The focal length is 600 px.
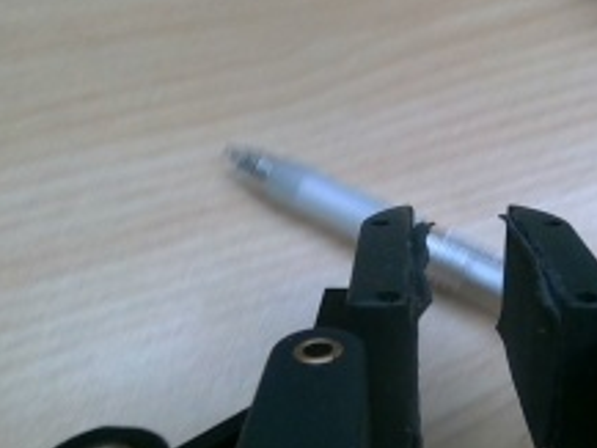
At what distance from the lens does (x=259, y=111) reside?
17.3 centimetres

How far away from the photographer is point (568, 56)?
6.90 inches

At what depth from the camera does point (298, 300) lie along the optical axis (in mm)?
140

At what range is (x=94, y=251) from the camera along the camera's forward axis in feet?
0.503

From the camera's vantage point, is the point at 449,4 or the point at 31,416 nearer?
the point at 31,416

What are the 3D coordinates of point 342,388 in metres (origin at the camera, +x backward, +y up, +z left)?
(-0.062, -0.017, -0.005)

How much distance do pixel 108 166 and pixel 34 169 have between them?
19mm

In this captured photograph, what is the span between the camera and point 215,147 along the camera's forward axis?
0.168m

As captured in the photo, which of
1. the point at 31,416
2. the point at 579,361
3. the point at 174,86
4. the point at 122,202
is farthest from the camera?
the point at 174,86

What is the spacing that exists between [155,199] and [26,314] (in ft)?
0.128

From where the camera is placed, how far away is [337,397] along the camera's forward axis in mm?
61

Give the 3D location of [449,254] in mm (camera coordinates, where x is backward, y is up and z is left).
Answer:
(-133, -7, -35)

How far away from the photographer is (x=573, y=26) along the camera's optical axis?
18.3 cm

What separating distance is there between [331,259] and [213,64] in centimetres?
7.6

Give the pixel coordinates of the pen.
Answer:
(370,207)

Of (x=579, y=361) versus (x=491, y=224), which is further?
(x=491, y=224)

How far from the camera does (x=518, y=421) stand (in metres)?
0.120

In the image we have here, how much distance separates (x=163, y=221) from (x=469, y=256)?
0.076 m
